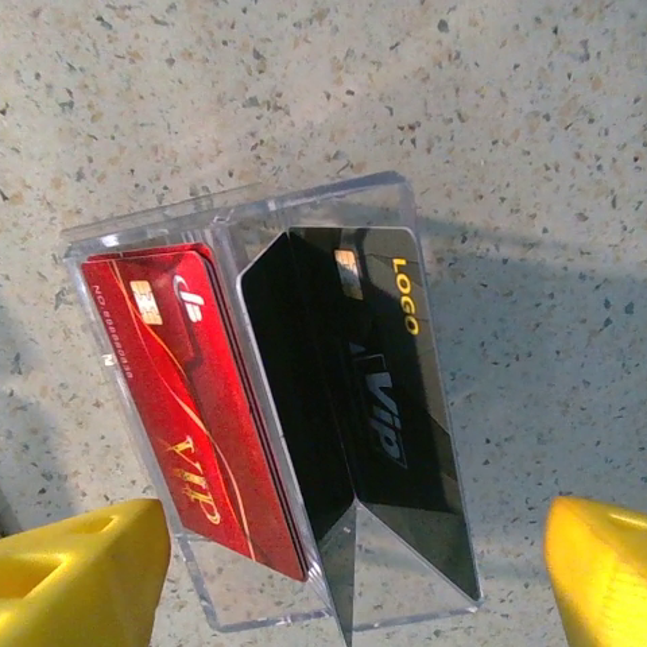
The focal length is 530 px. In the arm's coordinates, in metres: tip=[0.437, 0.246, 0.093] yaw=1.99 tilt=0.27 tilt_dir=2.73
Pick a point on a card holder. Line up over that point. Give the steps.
Card holder: at (287, 299)
Where the gripper would land: (325, 433)
Error right in the image ~ -0.007 m
Error up in the image ~ 0.033 m
Image right, in the arm's axes = (cos(yaw), sin(yaw)) = (cos(1.99), sin(1.99)) = (-0.407, 0.913)
Image up, in the arm's axes = (-sin(yaw), cos(yaw)) = (-0.913, -0.407)
Move = error right * image right + error up * image up = -0.007 * (-0.407, 0.913) + 0.033 * (-0.913, -0.407) = (-0.027, -0.020) m
Target = tip + move = (0.437, 0.246) + (-0.027, -0.020) = (0.410, 0.226) m
Length of the move = sqrt((-0.027)**2 + (-0.020)**2) = 0.034 m
Already lined up (within 0.02 m)? 0.034 >= 0.02, so no
